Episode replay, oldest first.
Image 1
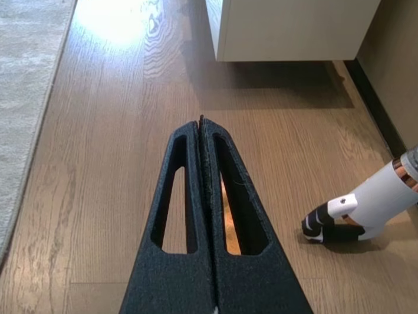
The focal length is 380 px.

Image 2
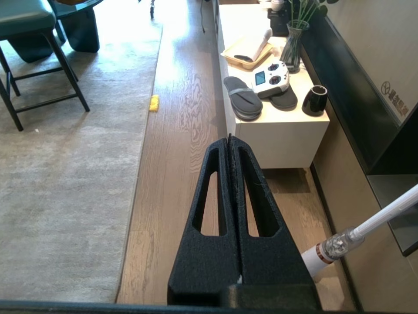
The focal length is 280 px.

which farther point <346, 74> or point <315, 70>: point <315, 70>
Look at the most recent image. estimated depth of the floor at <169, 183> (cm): 142.0
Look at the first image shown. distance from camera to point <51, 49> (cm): 118.2
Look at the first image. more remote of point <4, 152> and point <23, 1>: point <23, 1>
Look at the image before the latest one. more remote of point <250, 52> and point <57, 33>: point <57, 33>
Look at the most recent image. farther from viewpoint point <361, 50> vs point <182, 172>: point <182, 172>
